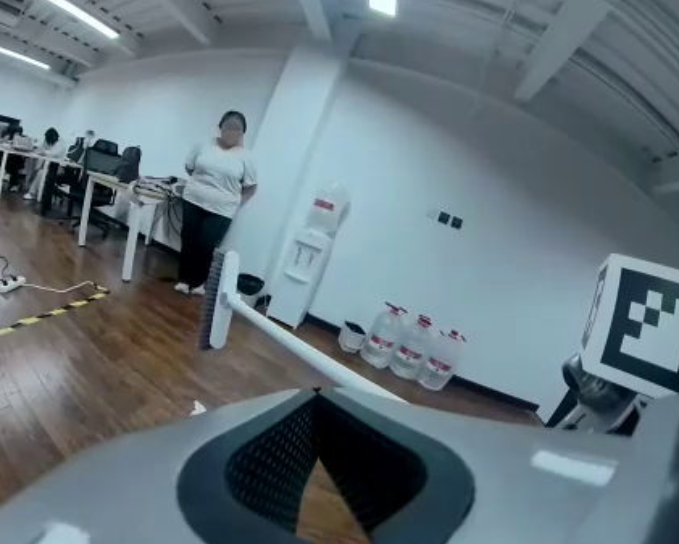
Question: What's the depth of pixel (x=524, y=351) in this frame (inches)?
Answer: 79.0

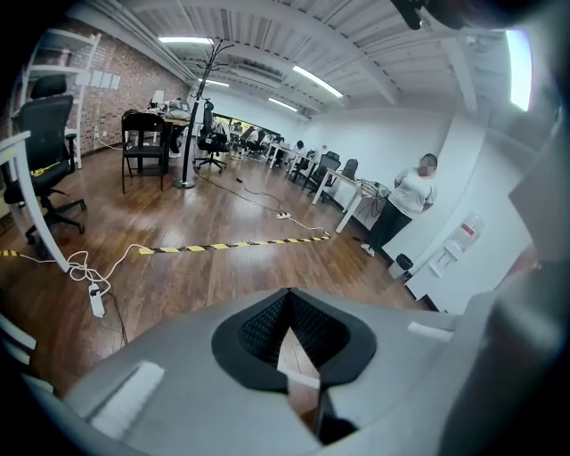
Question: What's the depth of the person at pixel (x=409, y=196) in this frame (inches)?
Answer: 48.9

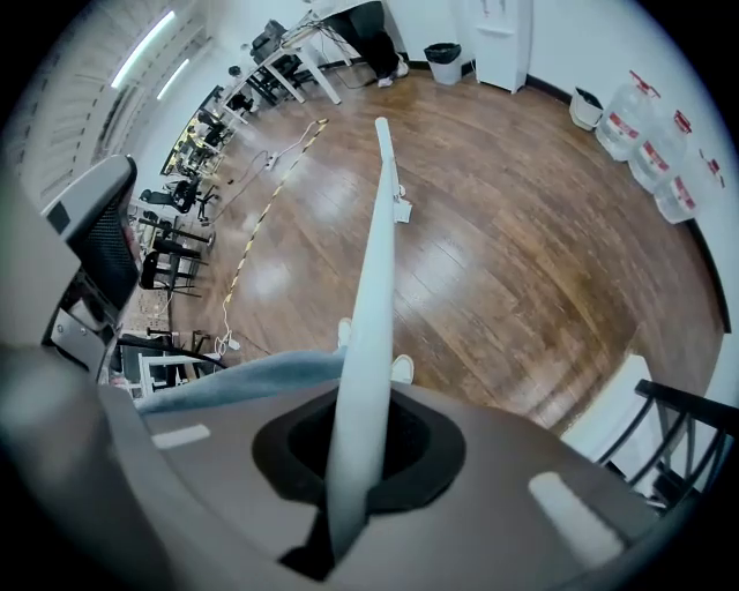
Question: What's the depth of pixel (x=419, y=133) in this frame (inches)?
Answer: 31.2

